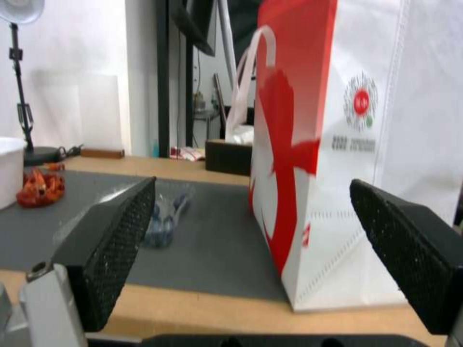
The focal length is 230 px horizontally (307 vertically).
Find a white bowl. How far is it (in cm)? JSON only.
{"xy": [13, 154], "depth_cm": 47.2}
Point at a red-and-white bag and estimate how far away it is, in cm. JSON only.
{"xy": [359, 100], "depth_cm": 24.5}
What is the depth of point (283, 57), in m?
0.29
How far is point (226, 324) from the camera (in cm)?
26.8
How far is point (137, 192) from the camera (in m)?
0.10
